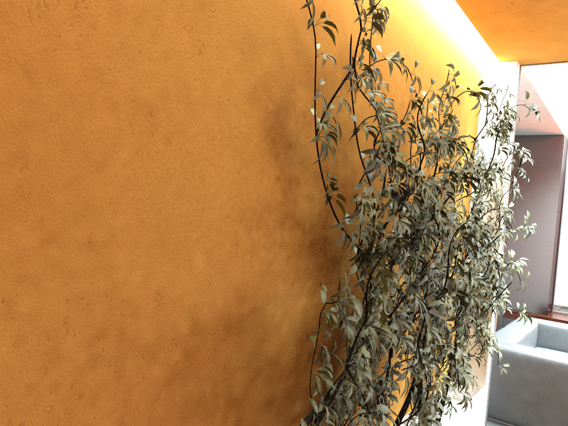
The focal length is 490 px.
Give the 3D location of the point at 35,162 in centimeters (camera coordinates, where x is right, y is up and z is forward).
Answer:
(-56, 11, 111)

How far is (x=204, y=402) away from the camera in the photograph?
1.63 m

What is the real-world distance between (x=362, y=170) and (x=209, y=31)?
1149mm

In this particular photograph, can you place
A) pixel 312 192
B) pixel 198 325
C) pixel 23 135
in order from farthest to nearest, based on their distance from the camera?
pixel 312 192 > pixel 198 325 > pixel 23 135

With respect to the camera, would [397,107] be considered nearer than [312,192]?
No

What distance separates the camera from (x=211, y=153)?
1.56 metres

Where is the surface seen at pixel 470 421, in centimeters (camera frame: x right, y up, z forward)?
(136, -152, 359)

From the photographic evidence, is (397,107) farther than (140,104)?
Yes

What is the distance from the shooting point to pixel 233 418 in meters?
1.75

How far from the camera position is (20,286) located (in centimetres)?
110

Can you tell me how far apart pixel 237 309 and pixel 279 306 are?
0.26 meters

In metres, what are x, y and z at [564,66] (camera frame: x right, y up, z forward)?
(3.46, 1.80, 6.05)

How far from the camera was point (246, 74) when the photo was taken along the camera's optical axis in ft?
5.46

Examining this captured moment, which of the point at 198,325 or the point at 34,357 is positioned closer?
the point at 34,357

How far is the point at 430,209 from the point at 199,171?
1.30 meters

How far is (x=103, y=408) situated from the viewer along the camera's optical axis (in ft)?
4.29

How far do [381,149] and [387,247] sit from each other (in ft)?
1.73

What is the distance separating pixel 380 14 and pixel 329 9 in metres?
0.36

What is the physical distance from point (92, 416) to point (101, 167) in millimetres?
647

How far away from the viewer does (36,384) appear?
1.15 metres

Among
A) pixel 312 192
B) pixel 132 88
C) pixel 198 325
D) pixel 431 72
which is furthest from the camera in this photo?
pixel 431 72

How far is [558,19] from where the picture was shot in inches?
121

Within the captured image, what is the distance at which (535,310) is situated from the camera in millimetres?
6553
